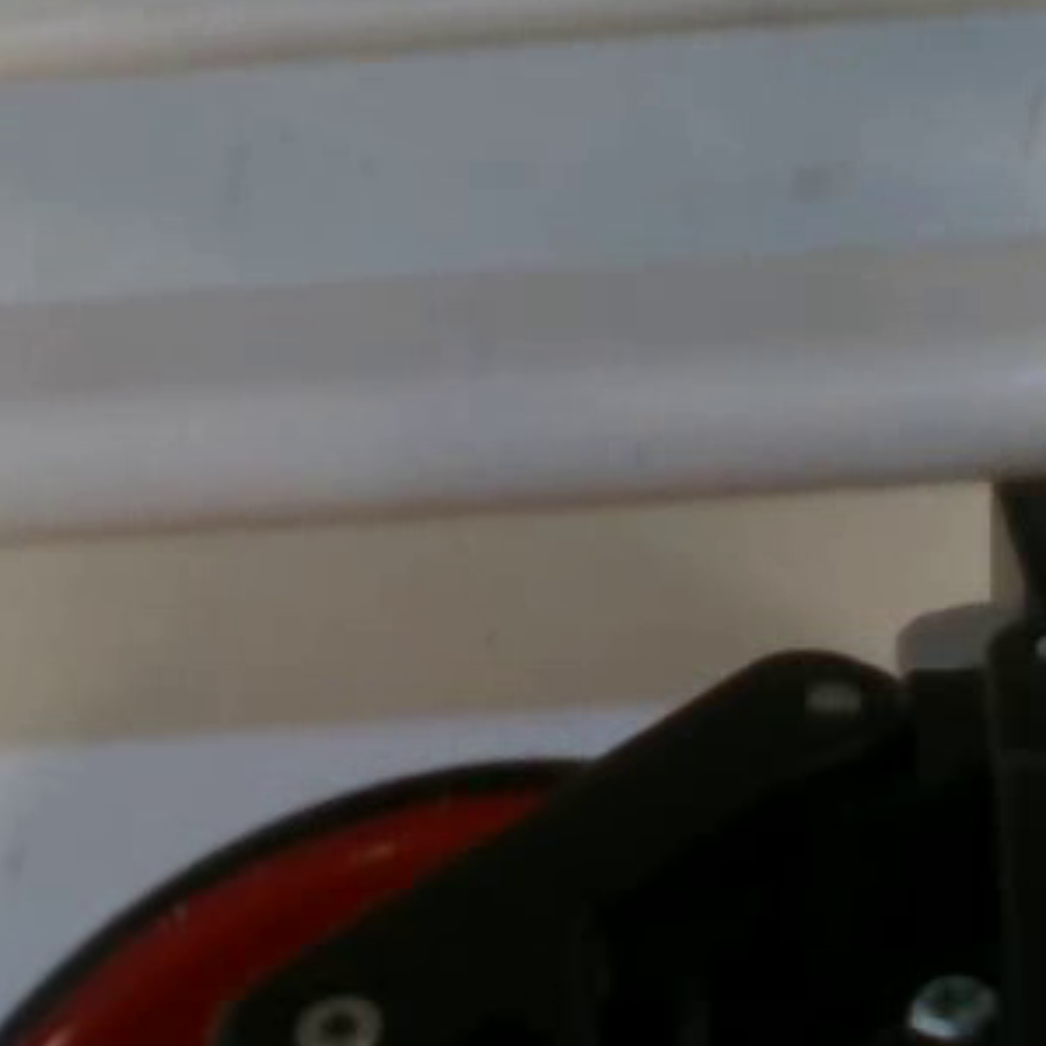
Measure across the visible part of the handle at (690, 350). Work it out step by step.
Physical size ≈ 2.0 cm
Endpoints: (684, 265), (700, 492)
Size in pixels = √((700 - 684)² + (492 - 265)²) = 228 px
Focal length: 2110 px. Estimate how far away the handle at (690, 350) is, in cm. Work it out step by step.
Distance = focal length · physical size / size in pixels = 2110 · 2.0 / 228 = 18.5 cm
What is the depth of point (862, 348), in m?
0.175
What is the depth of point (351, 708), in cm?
30.2
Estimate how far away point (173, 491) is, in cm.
17.9
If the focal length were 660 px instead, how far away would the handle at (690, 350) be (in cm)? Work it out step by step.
Distance = focal length · physical size / size in pixels = 660 · 2.0 / 228 = 5.8 cm
